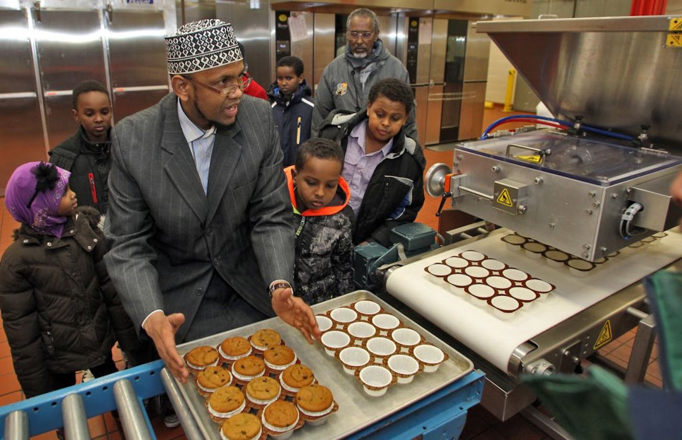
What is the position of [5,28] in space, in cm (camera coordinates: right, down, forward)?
(-320, -183, 462)

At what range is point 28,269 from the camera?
5.70 feet

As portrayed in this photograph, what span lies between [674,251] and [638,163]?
45 centimetres

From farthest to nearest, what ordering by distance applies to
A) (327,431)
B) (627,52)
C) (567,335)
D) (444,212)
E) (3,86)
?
(3,86) → (444,212) → (627,52) → (567,335) → (327,431)

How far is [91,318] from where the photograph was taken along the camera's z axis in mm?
1903

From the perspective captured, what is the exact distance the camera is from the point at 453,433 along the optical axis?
117 cm

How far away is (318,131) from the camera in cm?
239

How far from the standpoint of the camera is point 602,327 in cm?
133

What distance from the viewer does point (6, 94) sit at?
4.81m

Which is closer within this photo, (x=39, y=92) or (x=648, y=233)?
(x=648, y=233)

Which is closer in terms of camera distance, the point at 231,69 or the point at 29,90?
the point at 231,69

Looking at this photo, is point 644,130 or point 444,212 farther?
point 444,212

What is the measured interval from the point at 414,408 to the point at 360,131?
1421mm

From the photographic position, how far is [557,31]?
59.4 inches

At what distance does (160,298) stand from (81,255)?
2.27ft

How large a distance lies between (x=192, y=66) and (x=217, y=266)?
0.61m

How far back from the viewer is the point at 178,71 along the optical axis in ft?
4.50

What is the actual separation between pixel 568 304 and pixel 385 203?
91 cm

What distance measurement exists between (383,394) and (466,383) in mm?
204

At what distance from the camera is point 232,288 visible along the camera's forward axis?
1612 millimetres

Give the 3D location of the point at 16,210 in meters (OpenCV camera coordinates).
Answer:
(-1.17, -0.03, 1.74)

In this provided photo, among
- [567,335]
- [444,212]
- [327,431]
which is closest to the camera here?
[327,431]

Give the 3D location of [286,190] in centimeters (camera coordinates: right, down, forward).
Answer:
(-18, -10, 160)
